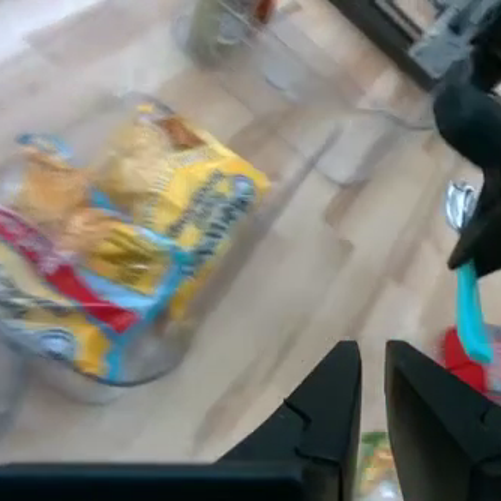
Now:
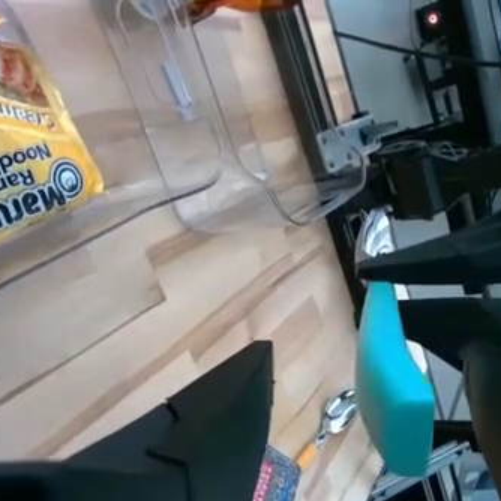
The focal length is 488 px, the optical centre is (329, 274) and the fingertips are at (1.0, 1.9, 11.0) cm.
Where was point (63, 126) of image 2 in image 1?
[222, 153]
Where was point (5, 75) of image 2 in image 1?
[173, 138]
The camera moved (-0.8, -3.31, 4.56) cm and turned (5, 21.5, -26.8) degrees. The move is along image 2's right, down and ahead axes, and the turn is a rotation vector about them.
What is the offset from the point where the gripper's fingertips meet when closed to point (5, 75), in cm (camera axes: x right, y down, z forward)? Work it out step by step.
Same point in image 1: (173, 138)
Lens distortion: small, but there's too little parallax to triangulate reliably
Depth ≈ 25.0 cm
Right of the camera ≈ -16.9 cm
Down from the camera ≈ -10.3 cm
From the fingertips = (right, down, depth) - fingertips = (-16.9, -10.3, 25.0) - (1.0, 1.9, 11.0) = (-17.9, -12.2, 14.0) cm
Would the fingertips close on that exact spot? no
